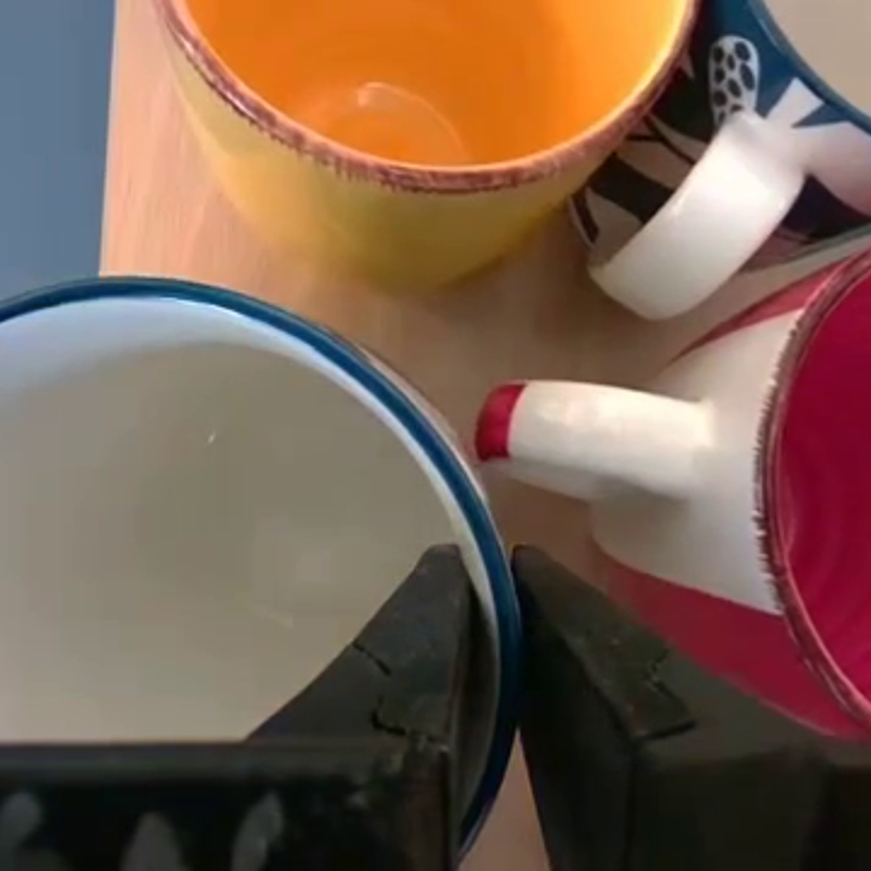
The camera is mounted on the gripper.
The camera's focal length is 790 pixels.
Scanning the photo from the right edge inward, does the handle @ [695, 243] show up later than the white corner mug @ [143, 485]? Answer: no
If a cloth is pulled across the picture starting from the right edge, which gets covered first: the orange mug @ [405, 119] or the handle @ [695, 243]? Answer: the handle
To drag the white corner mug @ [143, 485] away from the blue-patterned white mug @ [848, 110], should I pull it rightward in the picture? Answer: no
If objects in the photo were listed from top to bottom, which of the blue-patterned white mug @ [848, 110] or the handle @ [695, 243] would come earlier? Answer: the blue-patterned white mug
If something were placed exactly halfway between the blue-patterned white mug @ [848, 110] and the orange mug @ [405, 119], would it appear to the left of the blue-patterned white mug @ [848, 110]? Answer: yes
